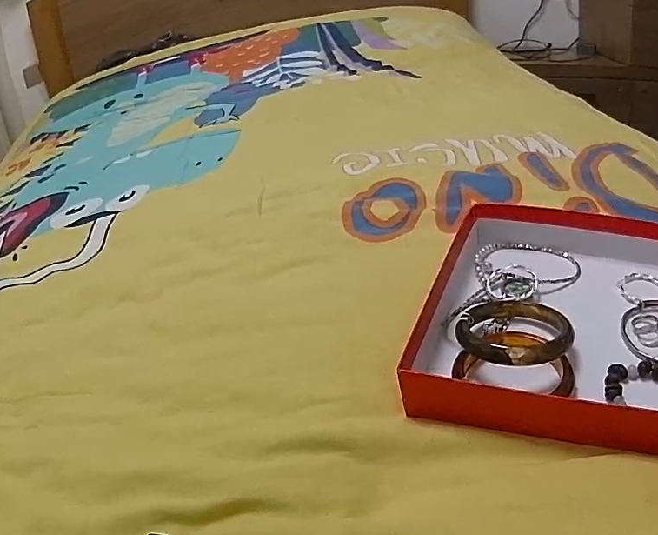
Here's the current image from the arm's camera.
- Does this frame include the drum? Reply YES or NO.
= NO
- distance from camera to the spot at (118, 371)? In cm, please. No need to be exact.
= 39
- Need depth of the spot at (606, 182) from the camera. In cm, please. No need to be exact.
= 51
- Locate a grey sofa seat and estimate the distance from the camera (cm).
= No grey sofa seat visible
